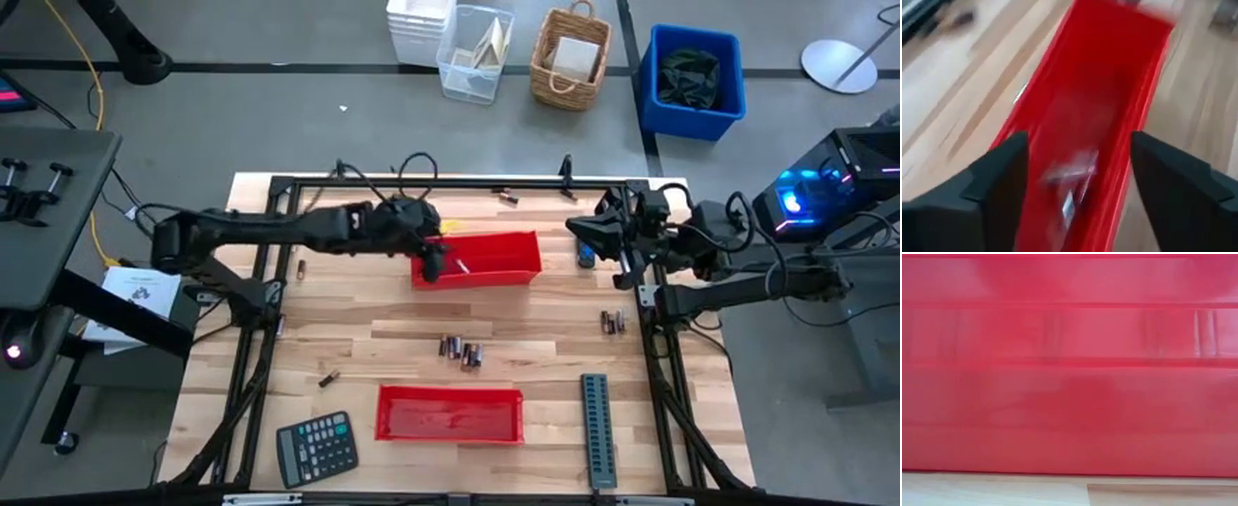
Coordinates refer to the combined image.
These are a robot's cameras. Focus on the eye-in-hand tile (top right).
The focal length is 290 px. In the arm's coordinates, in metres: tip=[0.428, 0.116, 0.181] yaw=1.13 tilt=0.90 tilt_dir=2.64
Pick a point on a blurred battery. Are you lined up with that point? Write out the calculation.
Blurred battery: at (1070, 175)
Where the gripper would land if lowered vertically: (1054, 218)
Gap right in the image ≈ 0.015 m
Gap up in the image ≈ 0.041 m
Image right, in the arm's axes = (cos(yaw), sin(yaw)) = (cos(1.13), sin(1.13)) = (0.427, 0.904)
Image up, in the arm's axes = (-sin(yaw), cos(yaw)) = (-0.904, 0.427)
Move = gap right · image right + gap up · image up = 0.015 · (0.427, 0.904) + 0.041 · (-0.904, 0.427) = (-0.031, 0.031) m
New position = tip + move = (0.428, 0.116) + (-0.031, 0.031) = (0.397, 0.147) m
Length of the move = √((-0.031)² + 0.031²) = 0.044 m
Lined up (within 0.02 m)? 0.044 ≥ 0.02, so no
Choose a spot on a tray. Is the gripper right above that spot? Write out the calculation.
Tray: at (1104, 68)
Where the gripper would land if lowered vertically: (1054, 218)
Gap right in the image ≈ 0.061 m
Gap up in the image ≈ 0.175 m
Image right, in the arm's axes = (cos(yaw), sin(yaw)) = (cos(1.13), sin(1.13)) = (0.427, 0.904)
Image up, in the arm's axes = (-sin(yaw), cos(yaw)) = (-0.904, 0.427)
Move = gap right · image right + gap up · image up = 0.061 · (0.427, 0.904) + 0.175 · (-0.904, 0.427) = (-0.132, 0.130) m
New position = tip + move = (0.428, 0.116) + (-0.132, 0.130) = (0.296, 0.246) m
Length of the move = √((-0.132)² + 0.130²) = 0.185 m
Lined up (within 0.02 m)? 0.185 ≥ 0.02, so no
